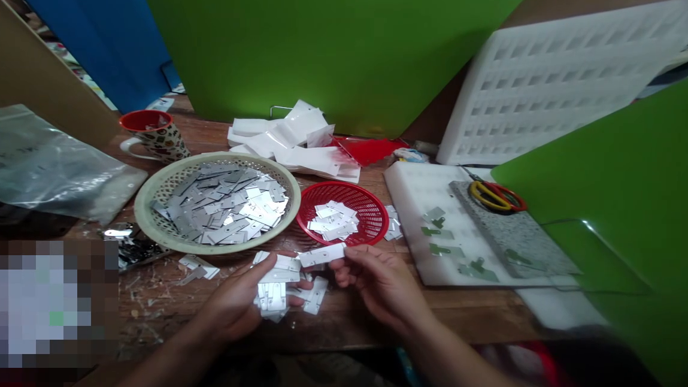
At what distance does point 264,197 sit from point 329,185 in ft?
0.43

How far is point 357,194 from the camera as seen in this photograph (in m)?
0.40

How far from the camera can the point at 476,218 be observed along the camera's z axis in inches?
16.96

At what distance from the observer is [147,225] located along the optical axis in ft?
0.64

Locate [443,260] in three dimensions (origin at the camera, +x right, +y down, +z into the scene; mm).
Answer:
(156, 143, 345)

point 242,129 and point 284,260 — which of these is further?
point 242,129

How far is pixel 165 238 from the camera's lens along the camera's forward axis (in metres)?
0.20

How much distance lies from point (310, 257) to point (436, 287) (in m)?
0.28

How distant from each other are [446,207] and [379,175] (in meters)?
0.18

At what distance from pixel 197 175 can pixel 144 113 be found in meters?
0.18

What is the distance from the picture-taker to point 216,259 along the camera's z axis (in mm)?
282

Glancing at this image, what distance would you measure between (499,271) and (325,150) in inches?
17.01

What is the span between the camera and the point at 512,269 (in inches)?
14.51

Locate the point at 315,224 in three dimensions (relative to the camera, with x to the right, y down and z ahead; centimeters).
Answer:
(-5.6, 8.2, 36.7)

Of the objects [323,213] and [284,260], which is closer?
[284,260]

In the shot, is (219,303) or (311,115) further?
(311,115)

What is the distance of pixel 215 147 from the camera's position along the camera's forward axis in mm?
418

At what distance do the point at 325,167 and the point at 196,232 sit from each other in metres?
0.30

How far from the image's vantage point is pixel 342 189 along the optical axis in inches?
15.44

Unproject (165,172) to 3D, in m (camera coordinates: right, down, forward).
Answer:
(-0.280, -0.044, 0.247)

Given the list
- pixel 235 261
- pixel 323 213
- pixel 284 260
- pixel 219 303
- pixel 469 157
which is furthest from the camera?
pixel 469 157

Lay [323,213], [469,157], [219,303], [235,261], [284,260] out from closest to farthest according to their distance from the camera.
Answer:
1. [219,303]
2. [284,260]
3. [235,261]
4. [323,213]
5. [469,157]

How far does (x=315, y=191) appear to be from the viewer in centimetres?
37.2
